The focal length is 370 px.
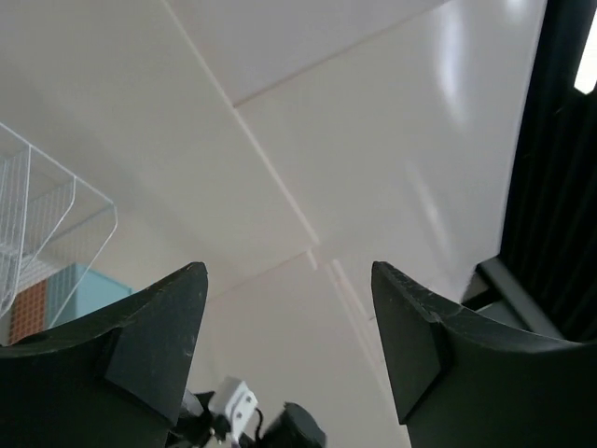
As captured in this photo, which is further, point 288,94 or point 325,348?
point 325,348

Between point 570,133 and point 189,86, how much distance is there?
1.543 meters

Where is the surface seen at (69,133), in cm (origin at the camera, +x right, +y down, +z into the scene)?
(-40.4, -16.6, 63.0)

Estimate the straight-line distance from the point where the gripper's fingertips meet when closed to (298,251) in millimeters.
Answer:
958

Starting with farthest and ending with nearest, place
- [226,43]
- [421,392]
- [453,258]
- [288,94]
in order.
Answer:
[453,258]
[288,94]
[226,43]
[421,392]

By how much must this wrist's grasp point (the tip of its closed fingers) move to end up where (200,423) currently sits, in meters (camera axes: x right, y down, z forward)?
(-0.106, 0.198, 0.251)

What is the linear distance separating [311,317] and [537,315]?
1970 millimetres

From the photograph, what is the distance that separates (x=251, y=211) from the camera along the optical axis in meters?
0.912

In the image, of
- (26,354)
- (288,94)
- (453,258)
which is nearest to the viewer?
(26,354)

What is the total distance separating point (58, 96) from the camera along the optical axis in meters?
0.578

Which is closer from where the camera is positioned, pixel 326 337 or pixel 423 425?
pixel 423 425

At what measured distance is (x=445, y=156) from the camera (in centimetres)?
96.9

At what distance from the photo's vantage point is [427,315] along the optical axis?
3.42 inches

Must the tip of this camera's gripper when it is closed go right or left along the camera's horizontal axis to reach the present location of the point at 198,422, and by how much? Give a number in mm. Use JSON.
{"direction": "left", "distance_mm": 108}

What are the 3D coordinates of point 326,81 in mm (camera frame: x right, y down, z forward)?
(48, -287, 707)

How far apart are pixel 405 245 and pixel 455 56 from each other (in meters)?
0.656

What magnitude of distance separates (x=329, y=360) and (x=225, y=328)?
13.44 inches

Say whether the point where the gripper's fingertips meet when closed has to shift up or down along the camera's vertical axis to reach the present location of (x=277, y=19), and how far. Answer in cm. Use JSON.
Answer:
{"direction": "up", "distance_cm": 36.2}

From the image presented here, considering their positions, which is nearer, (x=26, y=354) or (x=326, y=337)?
(x=26, y=354)

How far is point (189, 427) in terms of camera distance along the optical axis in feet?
1.315

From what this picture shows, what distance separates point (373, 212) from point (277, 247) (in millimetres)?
297

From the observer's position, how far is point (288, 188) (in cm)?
89.1

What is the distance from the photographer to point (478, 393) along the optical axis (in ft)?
0.199

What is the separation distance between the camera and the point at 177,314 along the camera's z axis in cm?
11.5

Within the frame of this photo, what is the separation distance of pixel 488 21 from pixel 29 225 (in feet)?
3.283

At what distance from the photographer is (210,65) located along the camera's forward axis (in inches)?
24.32

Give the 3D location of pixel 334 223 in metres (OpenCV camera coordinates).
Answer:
(0.095, -0.017, 1.049)
